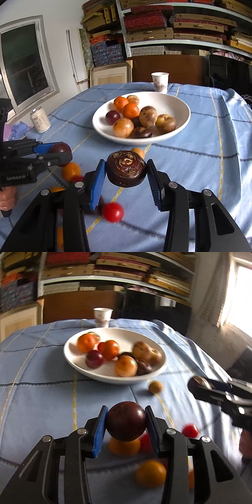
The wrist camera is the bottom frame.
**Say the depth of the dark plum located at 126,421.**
I'd say 9.7 cm.

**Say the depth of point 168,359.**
I'd say 35.2 cm.

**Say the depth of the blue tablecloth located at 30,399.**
I'd say 16.7 cm.

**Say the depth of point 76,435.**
I'd say 7.1 cm.

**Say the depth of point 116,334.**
I'd say 37.9 cm.

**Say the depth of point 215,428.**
I'd say 18.2 cm.

